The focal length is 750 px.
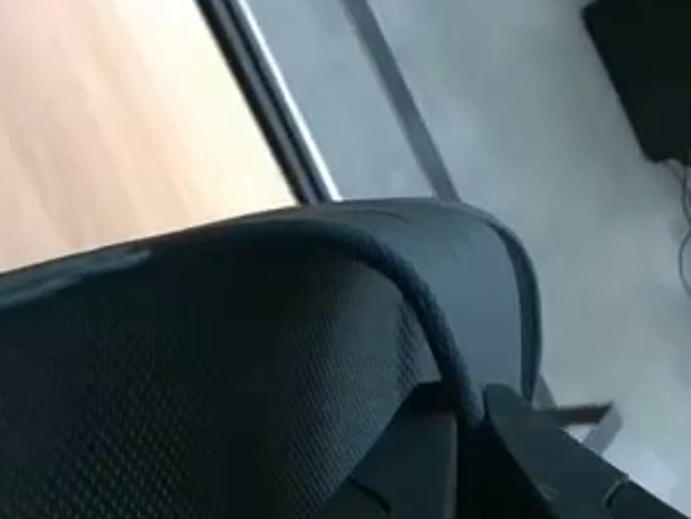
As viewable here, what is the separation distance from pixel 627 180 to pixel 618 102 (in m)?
0.291

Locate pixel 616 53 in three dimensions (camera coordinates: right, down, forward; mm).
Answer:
(925, -700, 2499)

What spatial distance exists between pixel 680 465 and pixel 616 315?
20.78 inches

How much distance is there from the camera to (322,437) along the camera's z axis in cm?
13.5

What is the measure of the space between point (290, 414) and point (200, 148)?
27.2 cm

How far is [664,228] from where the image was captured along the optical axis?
8.455ft

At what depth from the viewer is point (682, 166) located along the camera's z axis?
276.7 centimetres

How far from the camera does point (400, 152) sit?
5.889 ft

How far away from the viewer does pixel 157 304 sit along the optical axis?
0.397 feet

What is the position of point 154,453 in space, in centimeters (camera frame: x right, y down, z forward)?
(-3.1, 3.1, 12.3)

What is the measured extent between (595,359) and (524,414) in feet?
7.013

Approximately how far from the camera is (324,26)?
1.747 m

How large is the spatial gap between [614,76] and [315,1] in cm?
126.7

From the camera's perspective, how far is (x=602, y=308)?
7.182ft

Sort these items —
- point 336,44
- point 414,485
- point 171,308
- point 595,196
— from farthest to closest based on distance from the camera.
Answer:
point 595,196 > point 336,44 > point 171,308 > point 414,485

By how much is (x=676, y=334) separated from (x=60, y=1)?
2466mm

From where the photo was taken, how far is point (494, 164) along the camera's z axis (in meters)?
2.025

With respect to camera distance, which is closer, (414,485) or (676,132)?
(414,485)

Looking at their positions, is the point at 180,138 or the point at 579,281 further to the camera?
the point at 579,281

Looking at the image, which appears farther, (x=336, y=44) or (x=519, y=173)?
(x=519, y=173)

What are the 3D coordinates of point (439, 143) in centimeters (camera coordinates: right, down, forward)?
(24.3, -29.4, 190.1)

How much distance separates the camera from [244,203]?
393mm

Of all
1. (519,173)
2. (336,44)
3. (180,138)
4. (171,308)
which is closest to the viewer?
(171,308)
